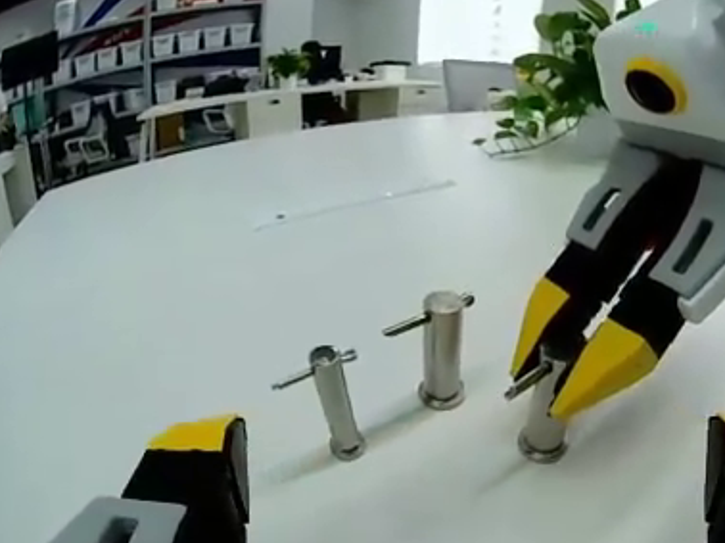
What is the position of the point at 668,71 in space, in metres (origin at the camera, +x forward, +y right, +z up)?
(0.094, 0.098, 0.067)

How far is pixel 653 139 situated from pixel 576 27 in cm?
72.4

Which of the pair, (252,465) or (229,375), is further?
(229,375)

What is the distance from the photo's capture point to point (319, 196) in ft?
1.759

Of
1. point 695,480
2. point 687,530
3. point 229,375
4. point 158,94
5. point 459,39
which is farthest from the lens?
point 158,94

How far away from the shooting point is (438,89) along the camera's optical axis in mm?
3410

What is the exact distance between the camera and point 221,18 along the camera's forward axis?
430.9 centimetres

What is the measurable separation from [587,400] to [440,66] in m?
4.278

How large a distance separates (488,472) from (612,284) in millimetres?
108

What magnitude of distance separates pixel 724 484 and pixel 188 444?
12.7 centimetres

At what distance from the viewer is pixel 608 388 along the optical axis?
129 mm

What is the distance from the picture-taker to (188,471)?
0.263 ft

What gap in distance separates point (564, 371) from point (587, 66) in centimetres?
72.7

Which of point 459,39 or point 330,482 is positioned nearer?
point 330,482

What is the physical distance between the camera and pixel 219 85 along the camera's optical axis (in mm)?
3361

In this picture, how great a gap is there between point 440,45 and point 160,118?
3.321 meters

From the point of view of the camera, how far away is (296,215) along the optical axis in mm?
481

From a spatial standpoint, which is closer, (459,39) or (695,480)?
(695,480)

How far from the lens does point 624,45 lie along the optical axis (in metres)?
0.106

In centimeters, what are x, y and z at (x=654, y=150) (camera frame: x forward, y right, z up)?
(14.2, 12.9, 5.5)

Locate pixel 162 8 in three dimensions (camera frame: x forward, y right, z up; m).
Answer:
(3.910, -2.804, 3.124)

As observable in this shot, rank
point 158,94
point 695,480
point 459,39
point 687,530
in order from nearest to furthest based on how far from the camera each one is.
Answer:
point 687,530 → point 695,480 → point 459,39 → point 158,94

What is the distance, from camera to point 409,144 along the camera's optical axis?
81.7 cm
